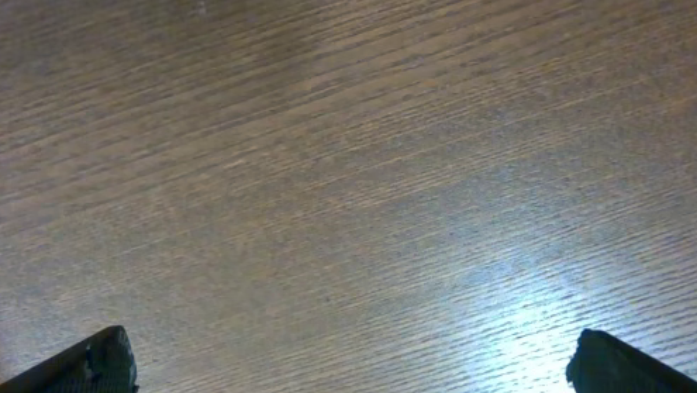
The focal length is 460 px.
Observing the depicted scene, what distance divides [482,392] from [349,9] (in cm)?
17.6

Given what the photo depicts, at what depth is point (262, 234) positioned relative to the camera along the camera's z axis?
191 mm

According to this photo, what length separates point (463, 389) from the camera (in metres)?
0.21

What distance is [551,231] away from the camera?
19.3 cm

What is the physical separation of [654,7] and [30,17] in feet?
0.78

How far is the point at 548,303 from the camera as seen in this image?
0.20m

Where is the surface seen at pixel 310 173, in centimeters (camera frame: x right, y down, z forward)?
(-1.5, -0.9, 18.5)

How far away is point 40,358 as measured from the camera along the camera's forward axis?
0.20m

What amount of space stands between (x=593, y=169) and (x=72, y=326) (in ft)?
0.76

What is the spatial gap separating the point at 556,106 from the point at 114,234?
0.615ft

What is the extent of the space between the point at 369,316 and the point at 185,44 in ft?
0.44

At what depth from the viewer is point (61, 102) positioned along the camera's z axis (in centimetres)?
17.7

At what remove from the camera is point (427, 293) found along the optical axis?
0.20 meters

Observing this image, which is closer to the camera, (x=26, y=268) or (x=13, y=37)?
(x=13, y=37)

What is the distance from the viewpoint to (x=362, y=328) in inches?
7.93

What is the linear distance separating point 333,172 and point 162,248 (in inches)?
3.07

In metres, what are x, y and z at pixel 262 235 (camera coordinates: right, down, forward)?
(-0.036, 0.016, 0.191)

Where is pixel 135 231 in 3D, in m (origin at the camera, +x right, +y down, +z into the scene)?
(-0.088, 0.014, 0.189)

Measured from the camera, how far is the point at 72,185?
0.604 feet
